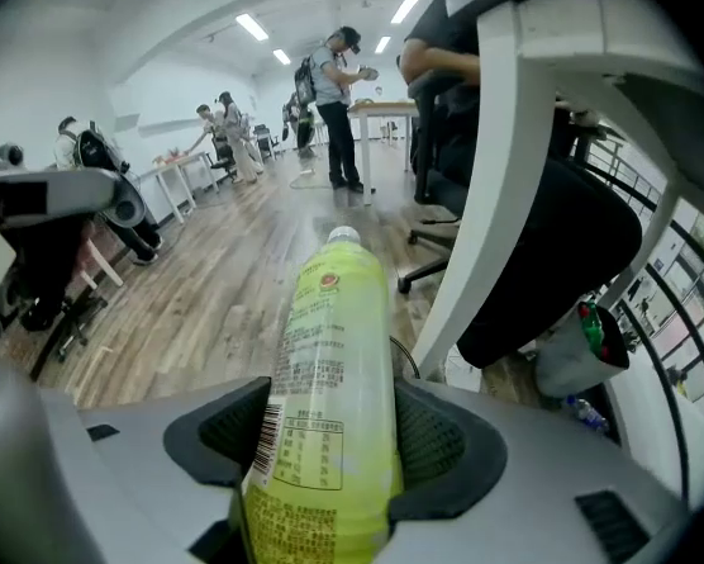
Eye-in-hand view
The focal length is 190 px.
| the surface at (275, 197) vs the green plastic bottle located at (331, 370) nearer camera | the green plastic bottle located at (331, 370) |
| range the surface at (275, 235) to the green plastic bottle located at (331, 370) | 1.3 metres |
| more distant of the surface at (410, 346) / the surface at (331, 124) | the surface at (331, 124) |
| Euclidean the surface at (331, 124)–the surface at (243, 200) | 1.3 metres |
